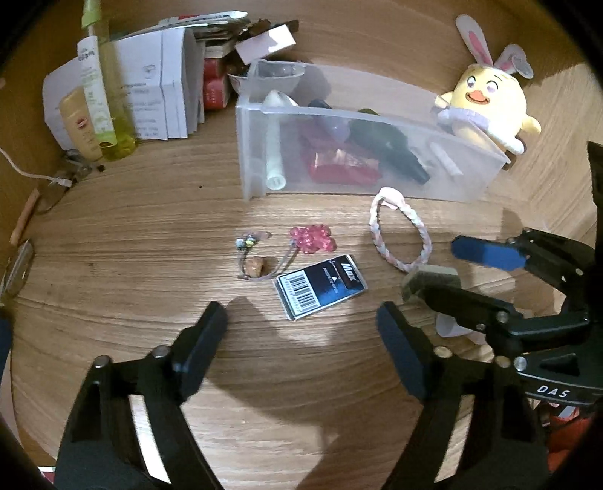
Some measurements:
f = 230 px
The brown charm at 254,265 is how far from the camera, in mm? 137 mm
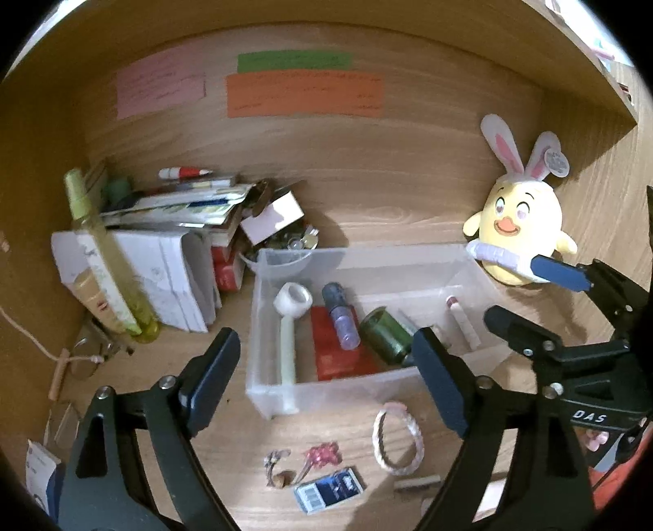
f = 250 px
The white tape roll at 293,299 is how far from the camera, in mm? 268 mm
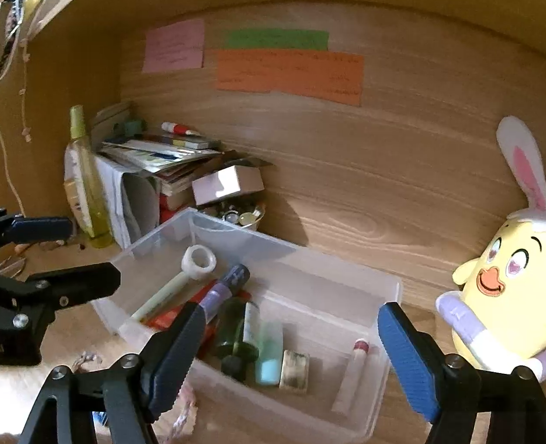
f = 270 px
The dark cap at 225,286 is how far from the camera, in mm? 275 mm
